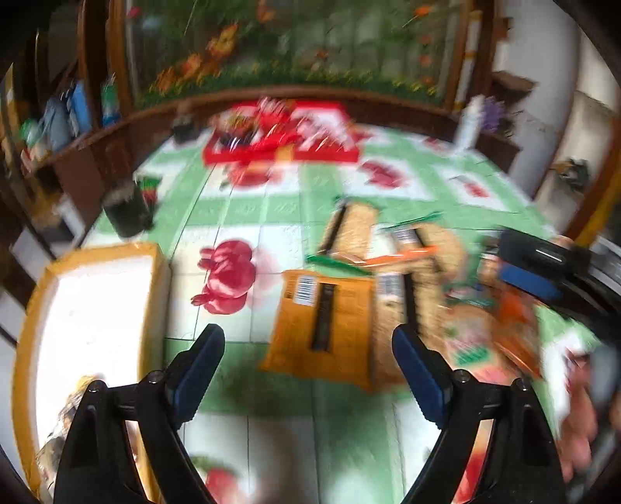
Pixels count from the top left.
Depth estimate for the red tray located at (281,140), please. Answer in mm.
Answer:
338mm
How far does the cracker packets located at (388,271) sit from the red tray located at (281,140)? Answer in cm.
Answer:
26.7cm
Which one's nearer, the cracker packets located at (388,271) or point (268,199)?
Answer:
The cracker packets located at (388,271)
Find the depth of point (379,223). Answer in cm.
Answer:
27.7cm
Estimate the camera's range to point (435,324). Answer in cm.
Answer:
15.2cm
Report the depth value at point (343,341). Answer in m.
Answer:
0.162m
